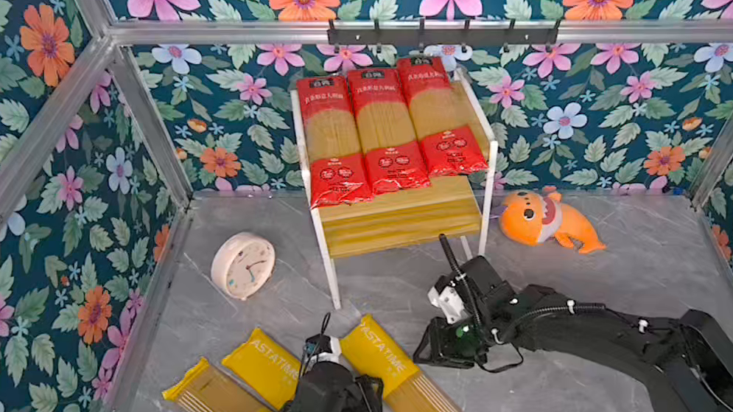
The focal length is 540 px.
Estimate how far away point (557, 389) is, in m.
0.939
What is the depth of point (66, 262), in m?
0.887
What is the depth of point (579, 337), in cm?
61.3
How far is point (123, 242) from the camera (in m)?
1.056
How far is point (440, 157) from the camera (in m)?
0.788
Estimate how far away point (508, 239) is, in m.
1.109
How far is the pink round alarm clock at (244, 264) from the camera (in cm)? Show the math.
Physical size ≈ 12.7 cm
Edges: (226, 293), (262, 235)
Size in pixels = √((262 - 226)² + (293 - 235)²) = 68 px
Depth = focal length · physical size / size in pixels = 540 · 12.7 / 68 = 100.9 cm
